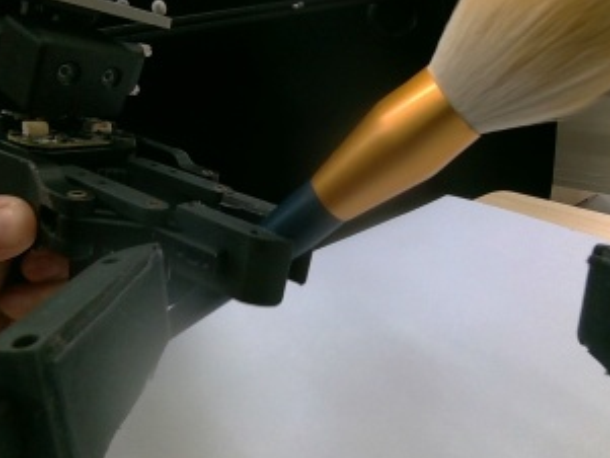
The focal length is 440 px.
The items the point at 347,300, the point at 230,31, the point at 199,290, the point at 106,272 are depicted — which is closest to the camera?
the point at 106,272

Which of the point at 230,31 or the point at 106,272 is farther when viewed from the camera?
the point at 230,31

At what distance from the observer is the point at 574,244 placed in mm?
430

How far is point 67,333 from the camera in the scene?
63mm

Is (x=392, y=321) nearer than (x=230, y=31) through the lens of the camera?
Yes

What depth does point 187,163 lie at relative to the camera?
19.7cm

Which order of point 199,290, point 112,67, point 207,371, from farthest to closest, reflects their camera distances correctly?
point 207,371 > point 112,67 > point 199,290

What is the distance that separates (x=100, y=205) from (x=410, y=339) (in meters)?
0.28

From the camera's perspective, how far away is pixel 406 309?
394 millimetres

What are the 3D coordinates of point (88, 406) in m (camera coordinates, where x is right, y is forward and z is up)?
(-0.031, 0.065, -0.026)

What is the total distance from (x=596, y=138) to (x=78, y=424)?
1.74 meters

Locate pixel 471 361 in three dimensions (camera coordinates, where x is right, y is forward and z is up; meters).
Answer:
(0.123, 0.316, -0.098)

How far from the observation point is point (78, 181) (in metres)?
0.15

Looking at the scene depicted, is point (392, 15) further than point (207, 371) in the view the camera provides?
Yes

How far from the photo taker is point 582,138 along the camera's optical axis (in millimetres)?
1471

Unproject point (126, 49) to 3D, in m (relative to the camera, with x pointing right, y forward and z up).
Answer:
(-0.071, 0.180, 0.072)

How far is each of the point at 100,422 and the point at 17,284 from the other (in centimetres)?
12.9

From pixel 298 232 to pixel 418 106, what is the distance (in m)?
0.05

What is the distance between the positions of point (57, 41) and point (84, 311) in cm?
13.3

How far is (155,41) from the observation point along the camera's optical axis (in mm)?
1083

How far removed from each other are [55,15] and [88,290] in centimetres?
14.0

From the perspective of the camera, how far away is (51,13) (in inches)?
6.46

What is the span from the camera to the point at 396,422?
28.2 cm
